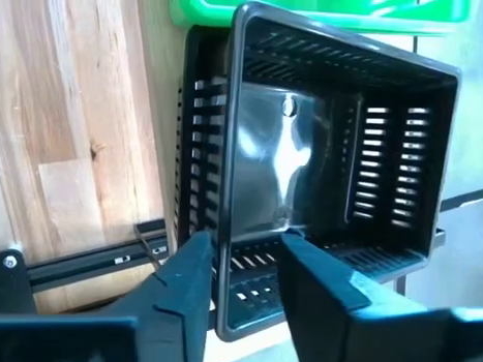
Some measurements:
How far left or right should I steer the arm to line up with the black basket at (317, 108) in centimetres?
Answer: 5.3 cm right
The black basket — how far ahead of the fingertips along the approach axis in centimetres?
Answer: 11.5 cm
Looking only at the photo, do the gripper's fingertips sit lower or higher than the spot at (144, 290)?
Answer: higher
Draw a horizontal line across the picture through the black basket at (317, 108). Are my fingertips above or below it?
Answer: below
